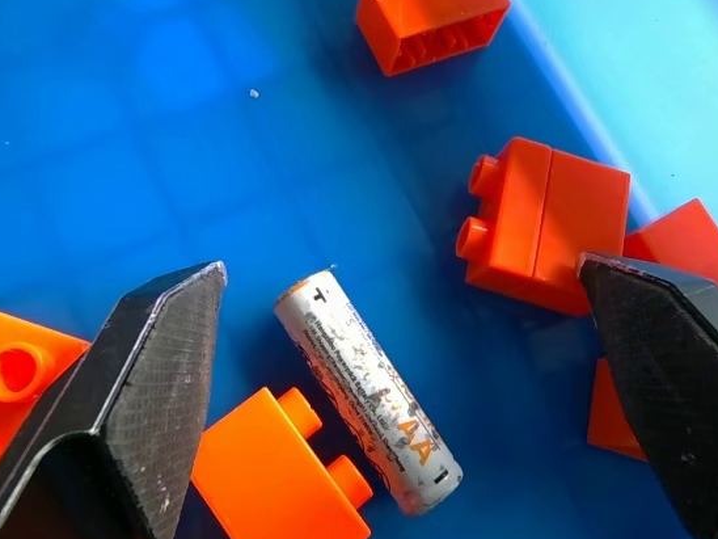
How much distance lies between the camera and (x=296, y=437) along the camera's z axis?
0.295 ft

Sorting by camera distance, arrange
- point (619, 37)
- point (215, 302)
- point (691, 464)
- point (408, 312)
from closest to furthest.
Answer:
point (691, 464) < point (215, 302) < point (408, 312) < point (619, 37)

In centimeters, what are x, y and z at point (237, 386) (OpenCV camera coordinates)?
(-2.5, 2.4, 10.6)

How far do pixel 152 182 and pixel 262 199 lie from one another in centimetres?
2.5

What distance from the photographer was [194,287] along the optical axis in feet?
0.269

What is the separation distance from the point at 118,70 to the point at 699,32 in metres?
0.161

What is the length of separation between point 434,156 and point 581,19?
6.3cm

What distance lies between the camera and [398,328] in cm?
11.3

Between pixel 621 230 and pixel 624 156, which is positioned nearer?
pixel 621 230

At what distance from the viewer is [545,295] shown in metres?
0.108

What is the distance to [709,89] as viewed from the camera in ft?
0.472

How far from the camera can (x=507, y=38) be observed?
13.7 cm

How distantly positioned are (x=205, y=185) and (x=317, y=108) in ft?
0.110

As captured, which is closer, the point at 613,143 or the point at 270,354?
the point at 270,354

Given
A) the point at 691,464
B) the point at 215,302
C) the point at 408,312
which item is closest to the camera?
the point at 691,464

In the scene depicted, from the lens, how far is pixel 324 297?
0.097m

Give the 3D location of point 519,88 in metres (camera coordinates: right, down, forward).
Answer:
(0.042, -0.047, 0.133)

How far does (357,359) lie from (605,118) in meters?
0.094

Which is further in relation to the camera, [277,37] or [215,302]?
[277,37]

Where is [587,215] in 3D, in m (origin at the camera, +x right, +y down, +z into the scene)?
(0.047, -0.011, 0.107)

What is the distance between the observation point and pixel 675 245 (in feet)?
0.355

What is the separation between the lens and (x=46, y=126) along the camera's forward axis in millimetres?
114
